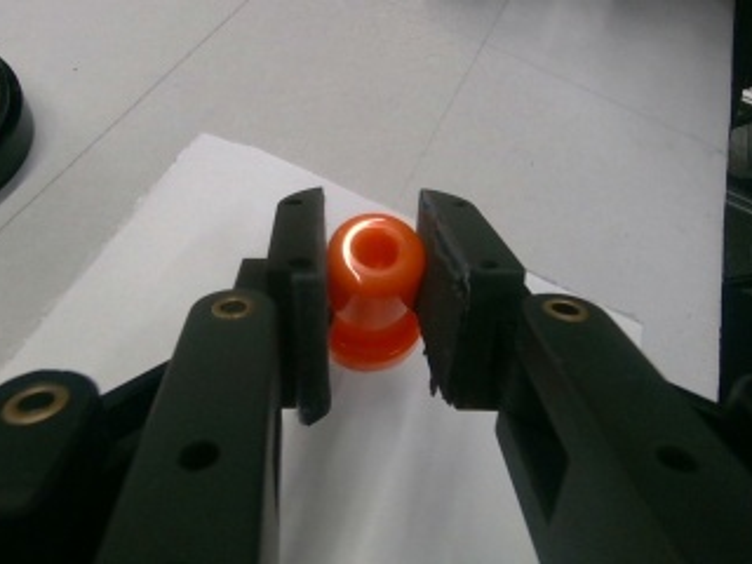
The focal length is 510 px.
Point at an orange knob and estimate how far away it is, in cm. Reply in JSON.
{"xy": [374, 259], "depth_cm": 10.4}
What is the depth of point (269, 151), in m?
0.166
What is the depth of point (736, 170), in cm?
117.6
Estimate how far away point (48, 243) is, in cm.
13.8
